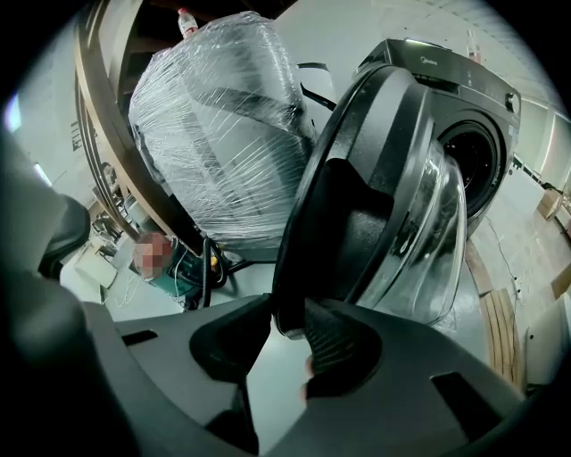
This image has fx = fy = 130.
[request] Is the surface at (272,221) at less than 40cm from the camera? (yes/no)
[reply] No
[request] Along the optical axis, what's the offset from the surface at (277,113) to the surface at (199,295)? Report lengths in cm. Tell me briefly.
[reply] Around 41.3cm, I think.
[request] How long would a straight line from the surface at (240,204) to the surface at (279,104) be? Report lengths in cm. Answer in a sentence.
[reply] I get 35.3cm.
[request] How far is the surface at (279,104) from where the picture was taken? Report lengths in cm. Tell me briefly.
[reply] 30.0cm from the camera.
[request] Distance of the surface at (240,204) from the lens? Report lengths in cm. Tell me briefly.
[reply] 48.2cm from the camera.
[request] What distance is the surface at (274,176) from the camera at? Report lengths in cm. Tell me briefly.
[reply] Roughly 41.0cm from the viewpoint.
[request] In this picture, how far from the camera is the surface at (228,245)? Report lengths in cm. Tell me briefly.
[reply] 71.2cm or so.
